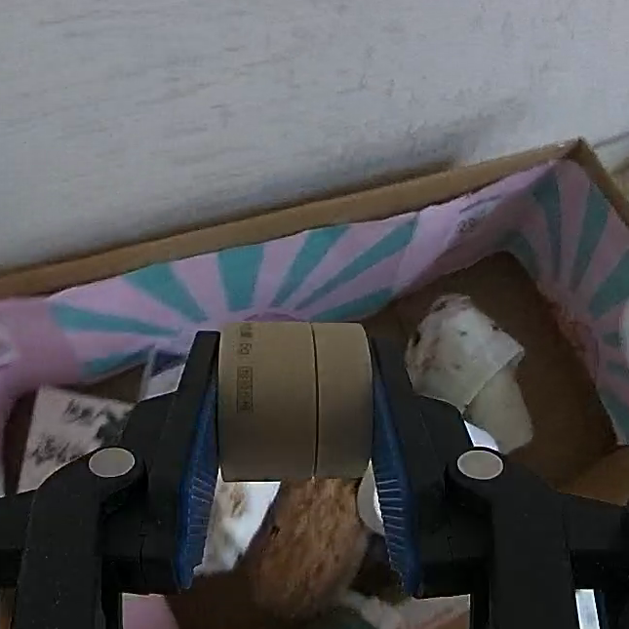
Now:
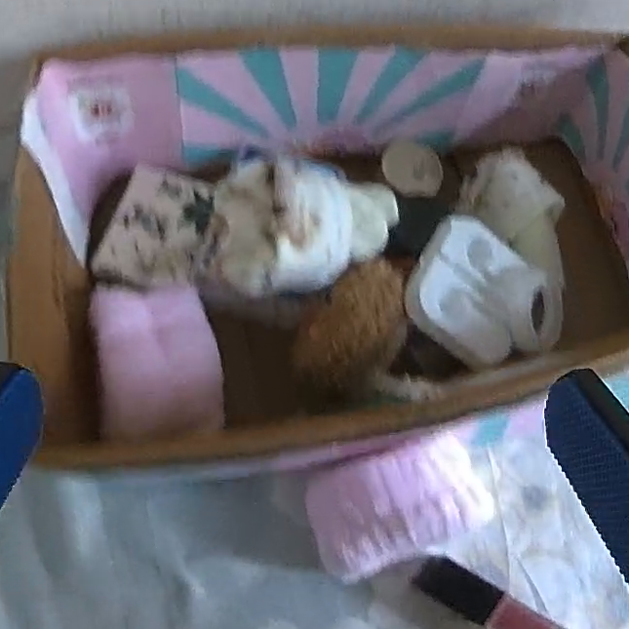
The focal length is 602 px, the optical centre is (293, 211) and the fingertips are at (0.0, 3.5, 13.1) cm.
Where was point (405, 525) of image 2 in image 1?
out of view
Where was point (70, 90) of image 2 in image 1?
out of view
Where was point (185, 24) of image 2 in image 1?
[53, 243]
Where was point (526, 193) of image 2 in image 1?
[478, 349]
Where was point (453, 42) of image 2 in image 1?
[378, 210]
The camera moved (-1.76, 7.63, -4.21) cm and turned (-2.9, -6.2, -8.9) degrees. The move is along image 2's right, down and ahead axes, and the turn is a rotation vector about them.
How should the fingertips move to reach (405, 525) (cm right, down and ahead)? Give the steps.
Same point in image 1: out of view, so can't triangulate
Depth by eye: about 22.6 cm
Right of the camera: about 4.7 cm
Down from the camera: about 13.2 cm
From the fingertips = (right, down, depth) - fingertips = (4.7, 13.2, 22.6) - (0.0, 3.5, 13.1) = (4.7, 9.7, 9.5) cm
Between the fingers? no
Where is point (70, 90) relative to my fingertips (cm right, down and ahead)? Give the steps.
Same point in image 1: out of view, so can't triangulate
Depth by eye: about 26.2 cm
Right of the camera: about -10.3 cm
Down from the camera: about -5.6 cm
From the fingertips = (right, down, depth) - fingertips = (-10.3, -5.6, 26.2) - (0.0, 3.5, 13.1) = (-10.3, -9.1, 13.1) cm
Between the fingers? no
